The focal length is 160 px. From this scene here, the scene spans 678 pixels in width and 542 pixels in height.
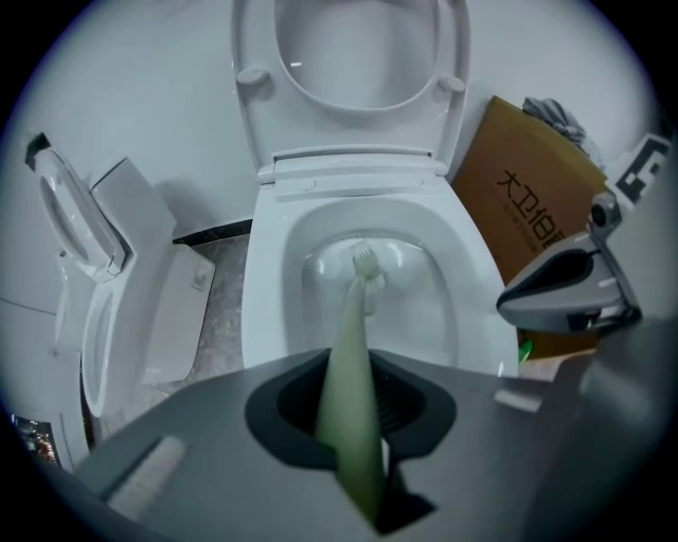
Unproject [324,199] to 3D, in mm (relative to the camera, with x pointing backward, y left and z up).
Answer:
(-246, 28, 115)

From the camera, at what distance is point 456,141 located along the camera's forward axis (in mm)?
209

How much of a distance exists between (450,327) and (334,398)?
26.4cm

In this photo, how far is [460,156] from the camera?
495mm

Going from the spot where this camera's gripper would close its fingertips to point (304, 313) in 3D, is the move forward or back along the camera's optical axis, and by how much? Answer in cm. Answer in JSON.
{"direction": "forward", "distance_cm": 15.3}

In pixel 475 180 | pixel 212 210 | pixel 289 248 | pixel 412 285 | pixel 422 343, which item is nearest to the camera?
pixel 289 248

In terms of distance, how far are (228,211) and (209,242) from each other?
294 millimetres

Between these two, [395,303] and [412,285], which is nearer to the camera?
[412,285]

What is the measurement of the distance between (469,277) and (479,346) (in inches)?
3.78

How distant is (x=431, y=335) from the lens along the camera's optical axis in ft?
0.898

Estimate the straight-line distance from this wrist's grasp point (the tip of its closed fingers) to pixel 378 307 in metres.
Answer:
0.342

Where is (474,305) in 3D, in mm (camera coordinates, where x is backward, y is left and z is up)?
(-183, -184, -49)

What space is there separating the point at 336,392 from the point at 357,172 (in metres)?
0.293

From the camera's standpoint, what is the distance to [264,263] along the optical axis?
19.1cm

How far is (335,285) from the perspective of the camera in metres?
0.378

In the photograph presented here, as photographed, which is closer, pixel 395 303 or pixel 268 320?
pixel 268 320

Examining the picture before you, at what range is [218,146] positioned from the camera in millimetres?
376

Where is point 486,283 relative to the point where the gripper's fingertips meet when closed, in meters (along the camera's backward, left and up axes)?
(-0.063, -0.190, 0.036)

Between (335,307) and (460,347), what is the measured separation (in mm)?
260

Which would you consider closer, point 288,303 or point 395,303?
point 288,303

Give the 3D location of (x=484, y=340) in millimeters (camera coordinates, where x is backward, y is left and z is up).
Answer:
(-155, -184, -90)

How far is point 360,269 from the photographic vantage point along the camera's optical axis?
30.9 centimetres

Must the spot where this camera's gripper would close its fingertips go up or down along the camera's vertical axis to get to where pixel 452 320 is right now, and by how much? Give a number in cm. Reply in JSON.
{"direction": "down", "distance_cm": 3.2}

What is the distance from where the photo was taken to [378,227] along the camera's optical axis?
0.313m

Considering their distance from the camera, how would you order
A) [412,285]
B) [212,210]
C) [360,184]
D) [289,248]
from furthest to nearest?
[212,210] > [412,285] > [360,184] > [289,248]

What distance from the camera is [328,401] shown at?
0.204ft

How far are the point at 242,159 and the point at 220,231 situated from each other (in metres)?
0.428
